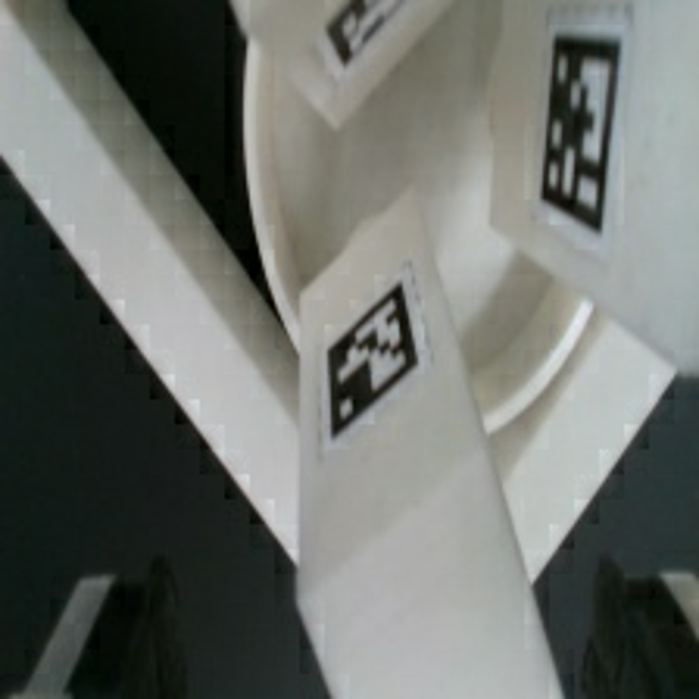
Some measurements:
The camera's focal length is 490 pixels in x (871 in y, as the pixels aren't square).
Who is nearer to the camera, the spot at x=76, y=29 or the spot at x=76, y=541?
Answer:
The spot at x=76, y=29
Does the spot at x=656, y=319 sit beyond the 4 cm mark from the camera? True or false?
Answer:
True
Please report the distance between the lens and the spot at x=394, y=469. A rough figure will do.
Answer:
9 cm
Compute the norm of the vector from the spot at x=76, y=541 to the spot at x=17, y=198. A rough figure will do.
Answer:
7 cm
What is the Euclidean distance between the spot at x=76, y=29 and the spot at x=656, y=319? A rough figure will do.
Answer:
16 cm
